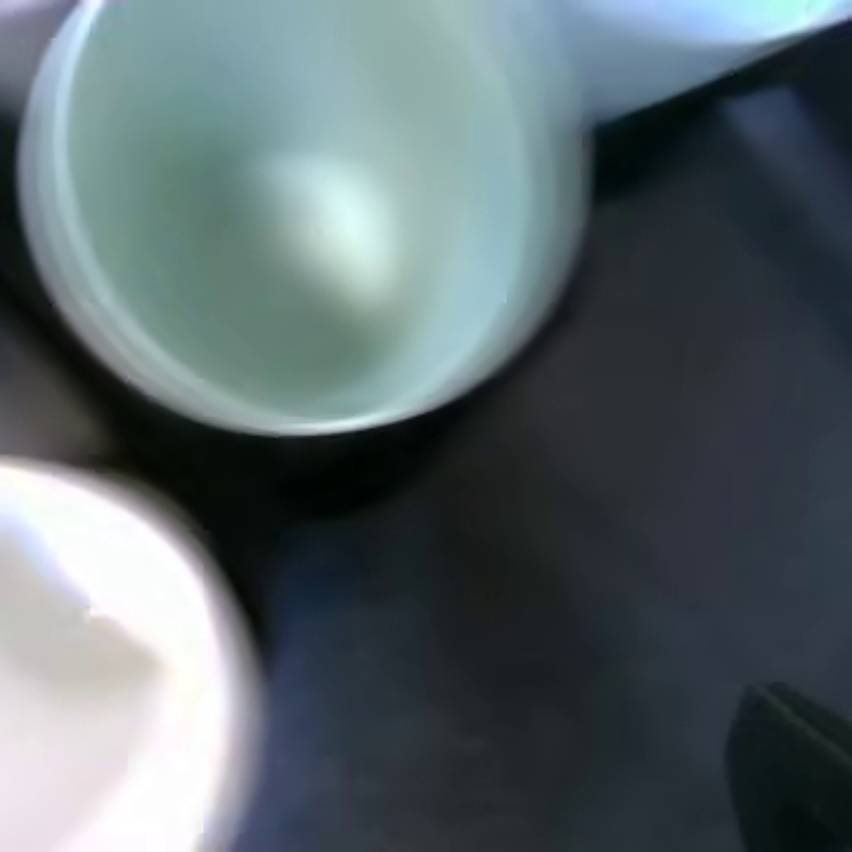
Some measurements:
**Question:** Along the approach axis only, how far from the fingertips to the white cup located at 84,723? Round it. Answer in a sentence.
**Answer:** Moving straight along its axis, the tool tip reaches the level of the white cup located at 84,723 after 6cm.

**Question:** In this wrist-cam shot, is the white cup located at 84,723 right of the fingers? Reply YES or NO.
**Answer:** NO

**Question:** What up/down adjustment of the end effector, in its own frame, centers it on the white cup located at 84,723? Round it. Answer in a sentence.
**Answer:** The TCP, moving up or down in gripper coordinates to center on the white cup located at 84,723, needs to go 7cm down.

